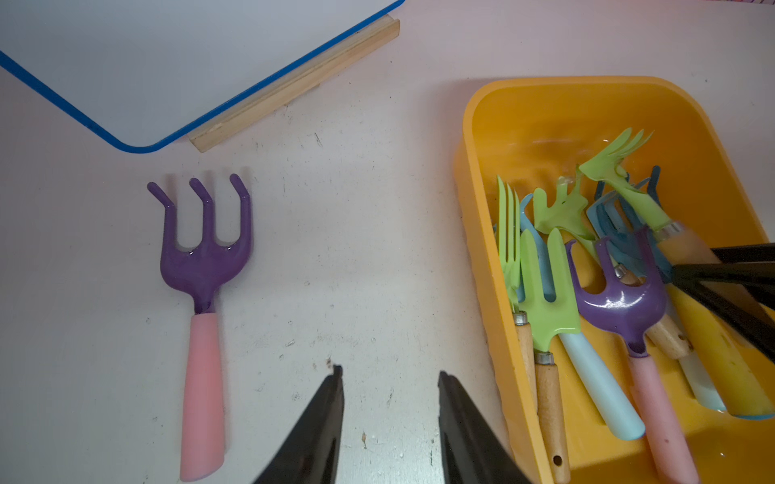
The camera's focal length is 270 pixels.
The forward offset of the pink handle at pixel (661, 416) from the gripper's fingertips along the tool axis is 7.4 cm.
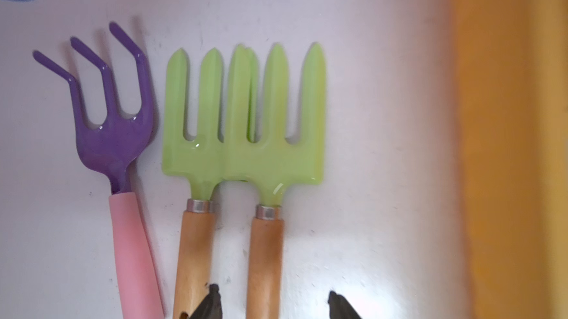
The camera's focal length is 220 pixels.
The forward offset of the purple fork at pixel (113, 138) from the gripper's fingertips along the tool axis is 10.3 cm.
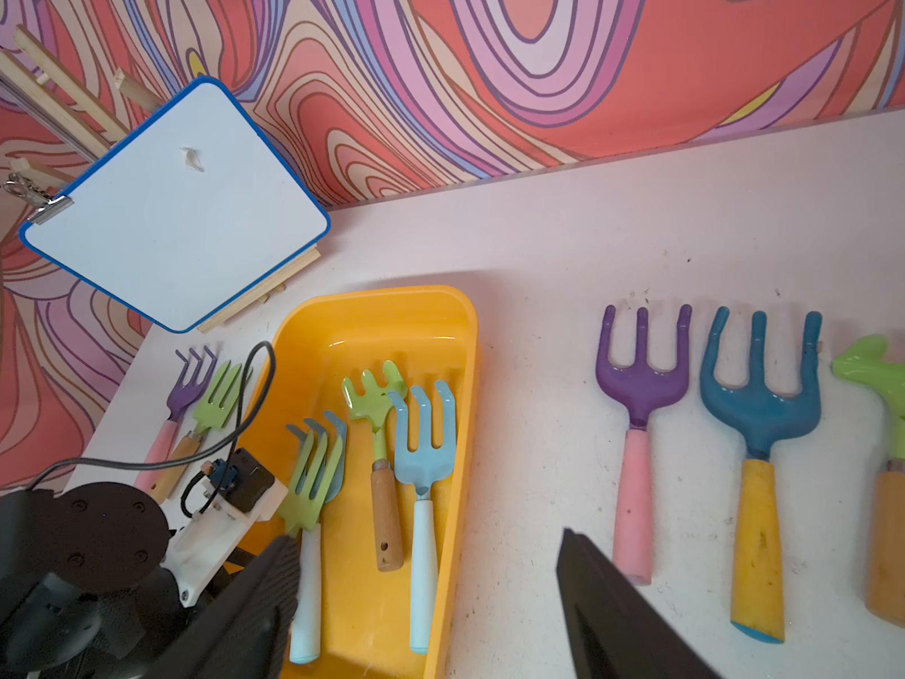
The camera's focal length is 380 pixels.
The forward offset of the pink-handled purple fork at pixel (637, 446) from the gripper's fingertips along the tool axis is 17.6 cm.
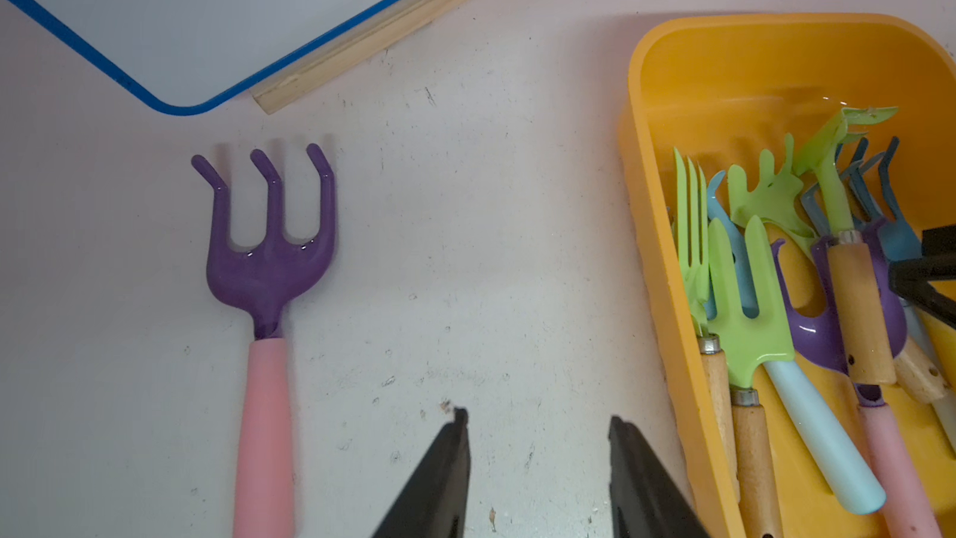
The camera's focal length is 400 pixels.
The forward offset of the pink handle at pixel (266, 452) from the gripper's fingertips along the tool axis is 6.9 cm.
